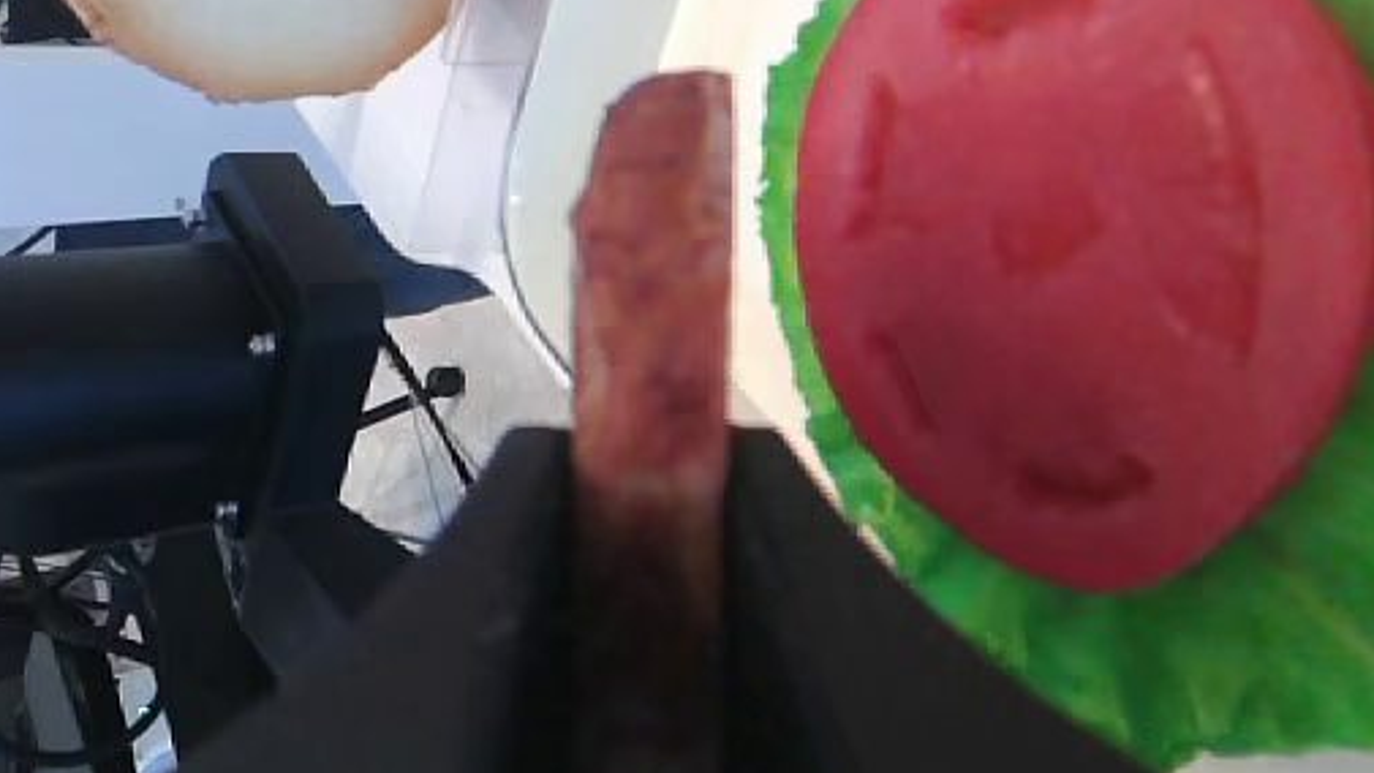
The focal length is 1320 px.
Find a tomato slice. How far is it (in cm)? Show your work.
Pixel: (1092, 208)
Edge pixels: (849, 21), (1332, 424)
Apparent size = sqrt((1332 - 849)**2 + (424 - 21)**2) = 629 px
True size ~ 7.9 cm
Distance = focal length * true size / apparent size = 1320 * 7.9 / 629 = 16.6 cm
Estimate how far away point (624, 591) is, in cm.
10.3
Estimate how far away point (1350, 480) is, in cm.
14.0
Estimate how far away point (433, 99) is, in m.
0.364
